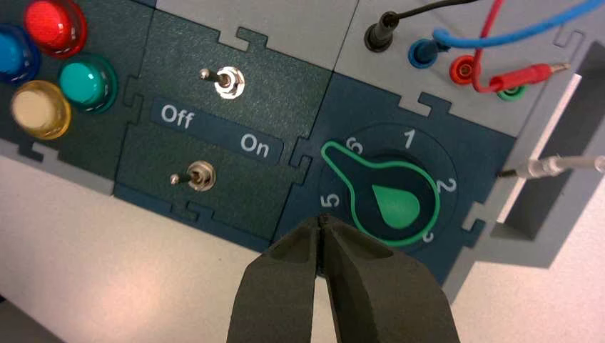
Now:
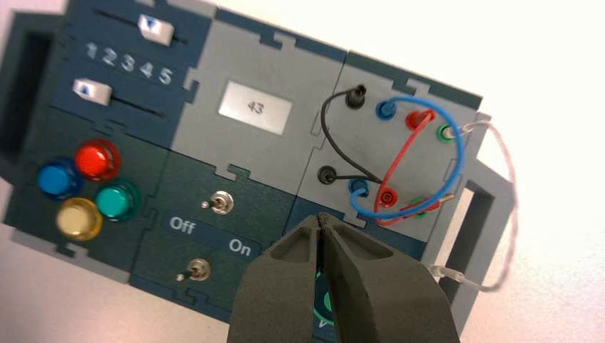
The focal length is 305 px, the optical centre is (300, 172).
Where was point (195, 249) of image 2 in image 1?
[196, 148]
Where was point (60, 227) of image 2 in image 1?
[20, 121]
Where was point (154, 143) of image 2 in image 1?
[131, 0]
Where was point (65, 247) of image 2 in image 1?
[30, 149]
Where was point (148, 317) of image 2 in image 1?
[151, 247]
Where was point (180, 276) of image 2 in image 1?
[175, 178]
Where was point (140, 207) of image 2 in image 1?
[120, 92]
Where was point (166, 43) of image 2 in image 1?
out of view
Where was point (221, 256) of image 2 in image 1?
[230, 157]
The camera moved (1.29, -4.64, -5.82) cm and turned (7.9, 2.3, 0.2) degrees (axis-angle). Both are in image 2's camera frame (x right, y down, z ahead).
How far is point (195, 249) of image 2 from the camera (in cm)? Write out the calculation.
Match in image 1: (196, 148)
Lens distortion: small
With the camera's turn undone = (196, 148) rotated by (-7.9, -2.3, -0.2) degrees = (182, 190)
Shift in y = 190 − 249 = -59 px
Pixels from centre = 190 − 172 = 18 px
Depth = (focal length × move down − pixels from centre × move ahead) ÷ shift = (305 × (-4.64) − 18 × (-5.82)) ÷ (-59) = (-1415.2 − (-104.76)) ÷ (-59) = -1310.44 ÷ (-59) = 22.2 cm
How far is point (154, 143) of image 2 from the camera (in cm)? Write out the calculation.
Match in image 1: (131, 0)
Lens distortion: small
With the camera's turn undone = (131, 0) rotated by (-7.9, -2.3, -0.2) degrees = (126, 49)
Shift in y = 49 − 143 = -94 px
Pixels from centre = 49 − 172 = -123 px
Depth = (focal length × move down − pixels from centre × move ahead) ÷ shift = (305 × (-4.64) − (-123) × (-5.82)) ÷ (-94) = (-1415.2 − 715.86) ÷ (-94) = -2131.06 ÷ (-94) = 22.7 cm
